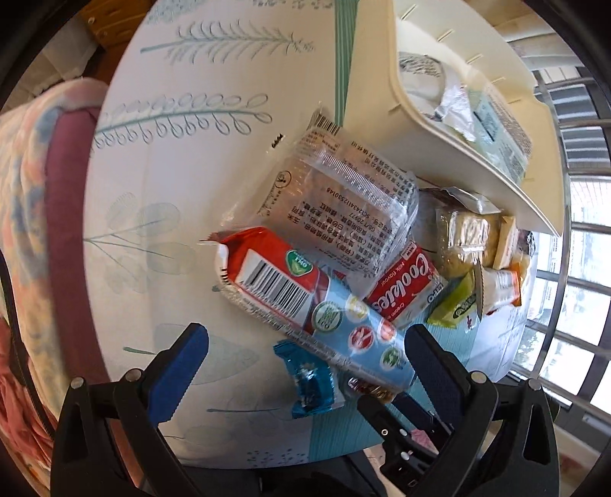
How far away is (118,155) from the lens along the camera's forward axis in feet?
0.412

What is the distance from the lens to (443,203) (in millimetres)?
187

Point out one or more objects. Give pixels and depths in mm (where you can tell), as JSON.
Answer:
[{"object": "small blue wrapped sweet", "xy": [311, 382], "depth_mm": 166}, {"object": "clear rice-cracker pack", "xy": [344, 203]}, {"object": "long blue-and-red biscuit pack", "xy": [306, 298], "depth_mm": 112}, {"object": "cream bin", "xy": [386, 115], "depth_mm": 101}, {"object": "pink blanket", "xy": [34, 229]}]

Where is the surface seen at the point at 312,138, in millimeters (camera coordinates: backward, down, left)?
(-125, -71, -5)

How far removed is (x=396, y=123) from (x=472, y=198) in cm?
10.4

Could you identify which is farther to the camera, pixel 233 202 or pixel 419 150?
pixel 233 202

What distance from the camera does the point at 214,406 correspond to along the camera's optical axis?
6.77 inches

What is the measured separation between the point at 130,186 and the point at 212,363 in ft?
0.499

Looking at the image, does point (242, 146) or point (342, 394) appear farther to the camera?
point (342, 394)

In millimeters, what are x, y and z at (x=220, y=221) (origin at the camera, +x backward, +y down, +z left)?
(-154, -26, 57)

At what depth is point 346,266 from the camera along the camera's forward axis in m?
0.148

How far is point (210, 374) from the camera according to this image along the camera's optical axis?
0.168 metres

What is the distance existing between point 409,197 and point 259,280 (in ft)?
0.365

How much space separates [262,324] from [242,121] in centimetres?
15.4

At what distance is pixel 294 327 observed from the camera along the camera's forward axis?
0.111 meters

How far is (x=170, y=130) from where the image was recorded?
0.134 m

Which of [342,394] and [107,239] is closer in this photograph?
[107,239]

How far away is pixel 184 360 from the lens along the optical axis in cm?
8.3
